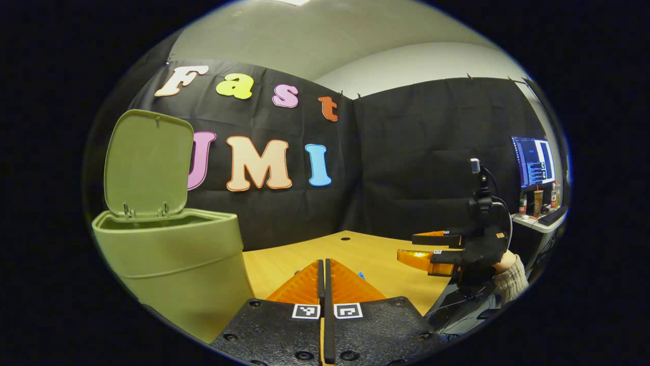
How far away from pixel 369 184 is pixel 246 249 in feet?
2.839

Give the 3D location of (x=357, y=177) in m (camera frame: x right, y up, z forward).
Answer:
(0.230, 0.043, 1.130)

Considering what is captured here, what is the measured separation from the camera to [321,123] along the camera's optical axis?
1023 mm

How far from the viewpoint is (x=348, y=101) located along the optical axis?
1.237 metres

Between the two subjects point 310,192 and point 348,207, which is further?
point 348,207

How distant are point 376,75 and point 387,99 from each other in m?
0.629

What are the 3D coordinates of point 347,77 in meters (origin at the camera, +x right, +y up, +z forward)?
(0.269, 1.438, 1.565)

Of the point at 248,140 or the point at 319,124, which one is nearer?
the point at 248,140

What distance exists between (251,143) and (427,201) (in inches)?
39.36

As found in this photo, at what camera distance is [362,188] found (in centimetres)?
112.6

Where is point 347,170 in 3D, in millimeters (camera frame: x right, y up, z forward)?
(146, 95, 1072)

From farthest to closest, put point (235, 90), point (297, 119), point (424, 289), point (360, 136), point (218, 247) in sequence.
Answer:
point (360, 136), point (297, 119), point (235, 90), point (424, 289), point (218, 247)

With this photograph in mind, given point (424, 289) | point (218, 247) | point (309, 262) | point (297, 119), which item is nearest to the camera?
point (218, 247)

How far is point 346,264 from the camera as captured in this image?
49.4 centimetres

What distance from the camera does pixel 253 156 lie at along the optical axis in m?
0.702

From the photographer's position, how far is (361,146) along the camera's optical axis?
3.812ft

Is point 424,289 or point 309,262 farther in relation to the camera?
point 309,262

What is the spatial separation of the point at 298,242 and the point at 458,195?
0.940m

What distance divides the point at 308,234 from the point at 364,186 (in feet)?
1.762

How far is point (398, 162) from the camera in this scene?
0.939 metres

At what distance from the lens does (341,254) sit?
0.596 metres

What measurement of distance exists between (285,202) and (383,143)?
2.487 ft

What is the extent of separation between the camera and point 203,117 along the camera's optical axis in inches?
21.53
